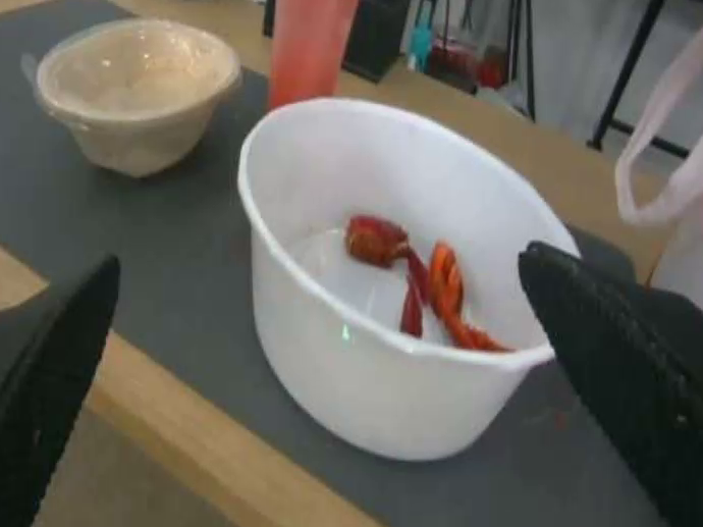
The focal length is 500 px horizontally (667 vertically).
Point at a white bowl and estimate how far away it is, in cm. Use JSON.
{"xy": [329, 160], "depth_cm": 43.4}
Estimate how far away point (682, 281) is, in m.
0.32
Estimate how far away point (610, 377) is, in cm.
9.3
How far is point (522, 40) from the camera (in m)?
2.97
